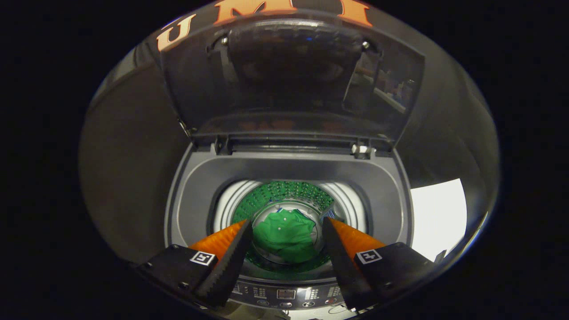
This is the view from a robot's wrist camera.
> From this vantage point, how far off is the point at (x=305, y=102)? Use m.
0.201 metres
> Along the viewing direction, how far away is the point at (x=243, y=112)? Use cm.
21.6 centimetres
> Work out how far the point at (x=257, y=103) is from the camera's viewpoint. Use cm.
20.5 centimetres
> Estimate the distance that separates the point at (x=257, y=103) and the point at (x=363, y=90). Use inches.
6.6 inches
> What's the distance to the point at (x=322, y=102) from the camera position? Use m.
0.199 metres
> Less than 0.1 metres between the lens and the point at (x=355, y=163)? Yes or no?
no
